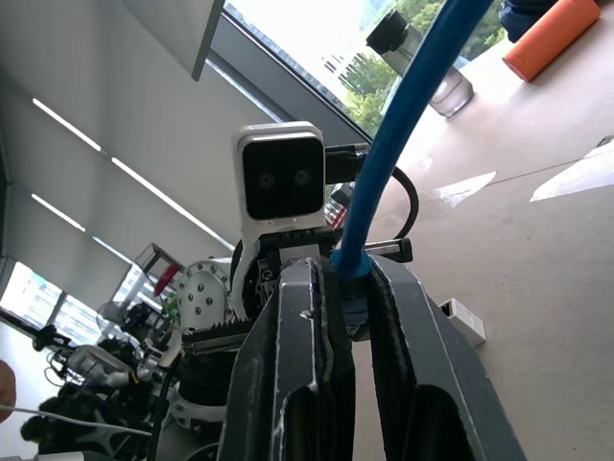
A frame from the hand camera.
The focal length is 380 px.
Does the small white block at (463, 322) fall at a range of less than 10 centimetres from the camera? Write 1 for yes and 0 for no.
0

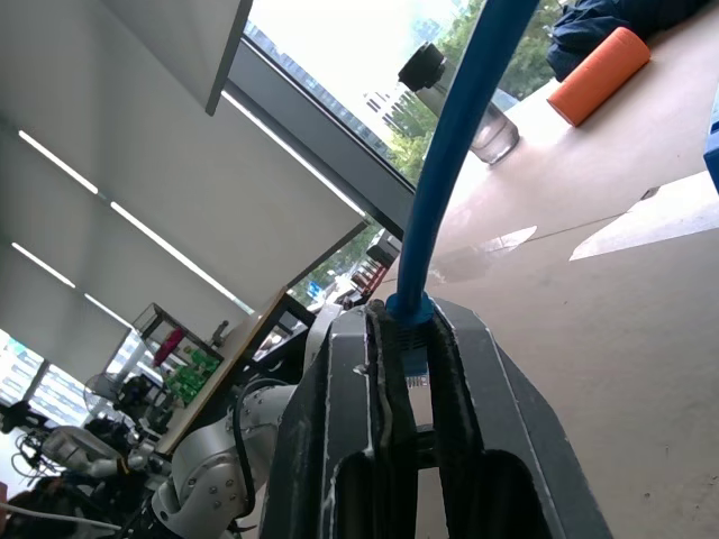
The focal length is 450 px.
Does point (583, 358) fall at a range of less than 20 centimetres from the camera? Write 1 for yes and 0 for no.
0

